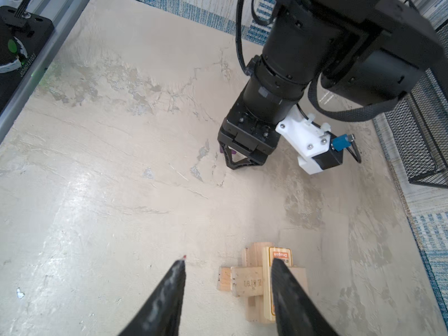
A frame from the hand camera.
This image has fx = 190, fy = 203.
The fingertips would come level with the stamped block at (246, 282) after a forward move of two inches.
Relative to the end effector, the stamped block at (246, 282) falls on the right.
In the gripper's own frame, the stamped block at (246, 282)'s up/down displacement from the approach line is four inches down.
